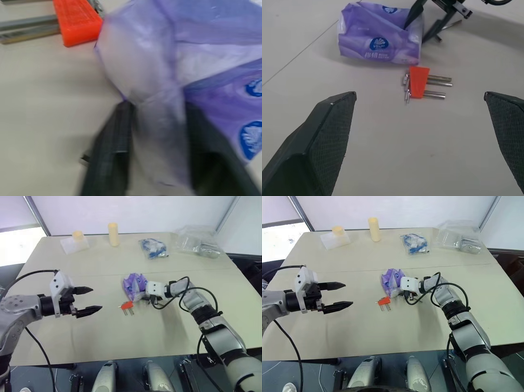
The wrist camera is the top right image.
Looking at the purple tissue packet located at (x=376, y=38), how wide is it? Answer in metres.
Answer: 0.120 metres
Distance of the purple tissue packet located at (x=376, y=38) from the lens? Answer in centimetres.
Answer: 26.6 centimetres
